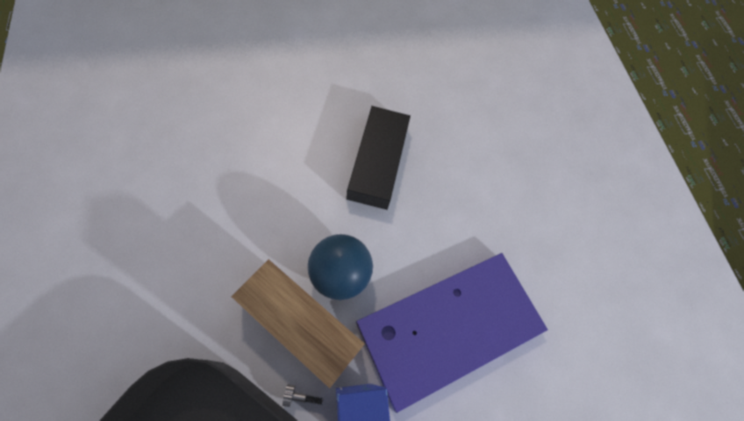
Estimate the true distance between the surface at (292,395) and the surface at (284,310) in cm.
8

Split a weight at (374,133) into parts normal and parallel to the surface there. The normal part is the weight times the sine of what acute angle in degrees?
90

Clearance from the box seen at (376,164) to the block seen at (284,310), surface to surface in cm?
11

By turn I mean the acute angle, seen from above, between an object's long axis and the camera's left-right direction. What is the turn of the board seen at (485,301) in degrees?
25

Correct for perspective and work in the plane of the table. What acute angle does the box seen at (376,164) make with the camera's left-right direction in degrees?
77

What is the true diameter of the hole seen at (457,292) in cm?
1

